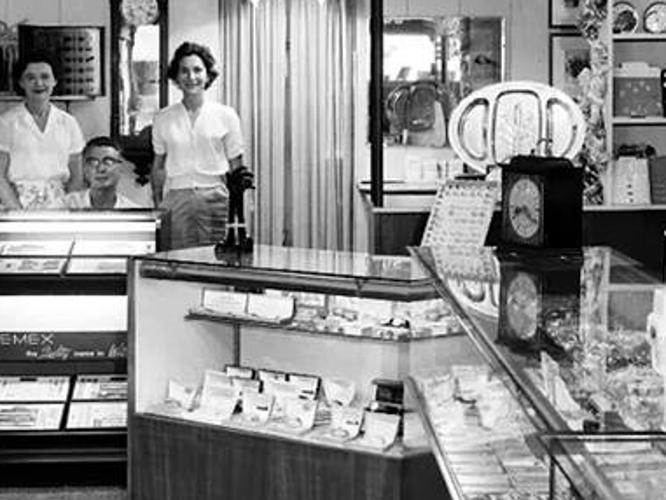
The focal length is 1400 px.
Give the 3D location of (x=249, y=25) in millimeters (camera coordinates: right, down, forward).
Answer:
(-563, -1507, 9377)

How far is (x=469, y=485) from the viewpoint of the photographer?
2904mm

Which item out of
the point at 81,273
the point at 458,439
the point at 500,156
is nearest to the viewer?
the point at 458,439

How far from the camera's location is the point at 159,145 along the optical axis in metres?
7.16

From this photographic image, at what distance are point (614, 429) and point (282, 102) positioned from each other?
7.78 meters

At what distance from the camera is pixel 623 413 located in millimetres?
2012

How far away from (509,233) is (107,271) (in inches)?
98.5

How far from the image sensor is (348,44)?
31.4 feet

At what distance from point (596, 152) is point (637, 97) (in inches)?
13.8

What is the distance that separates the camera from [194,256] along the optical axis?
4.68 metres

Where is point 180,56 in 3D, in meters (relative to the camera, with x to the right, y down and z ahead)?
(-0.76, -0.96, 6.97)

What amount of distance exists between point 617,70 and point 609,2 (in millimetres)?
325

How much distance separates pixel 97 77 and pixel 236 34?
1.44 metres

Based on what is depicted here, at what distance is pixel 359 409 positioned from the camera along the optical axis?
13.9 feet

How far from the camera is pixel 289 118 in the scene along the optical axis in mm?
9613

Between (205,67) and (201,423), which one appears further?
(205,67)

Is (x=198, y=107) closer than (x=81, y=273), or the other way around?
(x=81, y=273)

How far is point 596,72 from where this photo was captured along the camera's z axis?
254 inches

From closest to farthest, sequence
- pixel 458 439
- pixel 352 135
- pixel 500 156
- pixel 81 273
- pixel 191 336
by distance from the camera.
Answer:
pixel 458 439
pixel 500 156
pixel 191 336
pixel 81 273
pixel 352 135

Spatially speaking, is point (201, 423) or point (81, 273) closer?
point (201, 423)

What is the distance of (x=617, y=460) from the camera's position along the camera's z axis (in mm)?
1769

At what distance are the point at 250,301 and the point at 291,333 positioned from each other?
16cm

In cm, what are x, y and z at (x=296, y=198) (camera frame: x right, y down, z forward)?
(-25, -35, 960)
